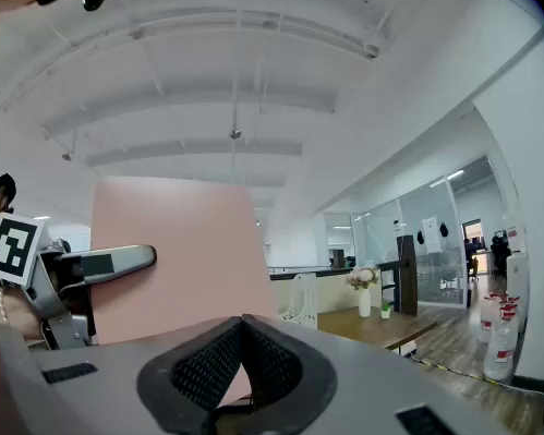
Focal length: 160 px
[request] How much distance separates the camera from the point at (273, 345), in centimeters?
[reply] Approx. 6.9 cm.
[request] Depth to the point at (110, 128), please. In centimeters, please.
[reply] Approx. 203.3 cm.
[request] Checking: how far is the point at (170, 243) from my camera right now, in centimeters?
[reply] Approx. 15.9 cm.
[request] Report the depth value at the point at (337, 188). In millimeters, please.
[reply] Approx. 2658 mm.
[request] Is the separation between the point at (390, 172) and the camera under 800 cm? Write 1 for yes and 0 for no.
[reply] 1
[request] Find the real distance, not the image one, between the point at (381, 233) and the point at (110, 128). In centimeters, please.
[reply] Approx. 626.4 cm.
